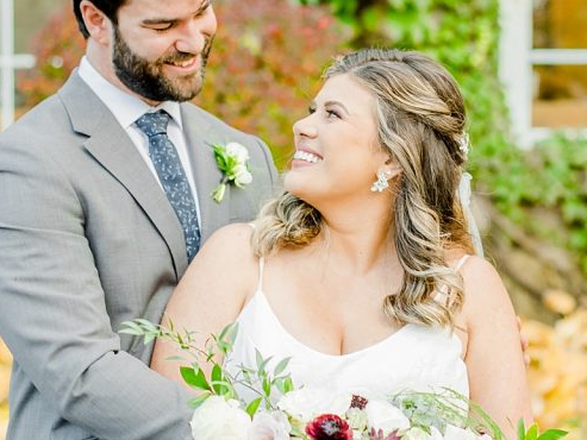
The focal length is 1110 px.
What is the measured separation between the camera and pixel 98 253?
2.23 meters

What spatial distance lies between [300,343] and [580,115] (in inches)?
184

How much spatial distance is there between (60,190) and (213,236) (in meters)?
0.36

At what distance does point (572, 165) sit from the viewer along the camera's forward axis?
6301 millimetres

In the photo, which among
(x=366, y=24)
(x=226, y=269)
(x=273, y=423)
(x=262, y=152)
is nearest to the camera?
(x=273, y=423)

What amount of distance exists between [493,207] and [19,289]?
4.45 metres

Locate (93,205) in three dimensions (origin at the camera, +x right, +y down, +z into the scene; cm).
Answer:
(-40, -3, 222)

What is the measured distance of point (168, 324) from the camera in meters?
2.25

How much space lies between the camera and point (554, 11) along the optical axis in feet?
21.5

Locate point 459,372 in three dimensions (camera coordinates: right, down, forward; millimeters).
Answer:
(343, 317, 2298)

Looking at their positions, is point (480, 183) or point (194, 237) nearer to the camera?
point (194, 237)

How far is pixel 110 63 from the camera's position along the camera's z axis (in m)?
2.40

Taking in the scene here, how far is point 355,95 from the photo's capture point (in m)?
2.37

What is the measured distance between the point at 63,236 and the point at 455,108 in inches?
35.5

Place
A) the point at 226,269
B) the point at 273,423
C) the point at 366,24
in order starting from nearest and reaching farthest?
1. the point at 273,423
2. the point at 226,269
3. the point at 366,24

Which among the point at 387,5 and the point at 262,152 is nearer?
the point at 262,152

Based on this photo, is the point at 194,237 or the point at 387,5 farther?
the point at 387,5

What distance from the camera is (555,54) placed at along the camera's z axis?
6.51 m

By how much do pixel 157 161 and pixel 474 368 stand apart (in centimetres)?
81

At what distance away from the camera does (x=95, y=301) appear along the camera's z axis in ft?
6.96

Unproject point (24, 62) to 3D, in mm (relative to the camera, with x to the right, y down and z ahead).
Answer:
(-1523, -892, 6313)

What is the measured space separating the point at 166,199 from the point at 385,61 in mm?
563

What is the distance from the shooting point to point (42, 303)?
6.84 ft
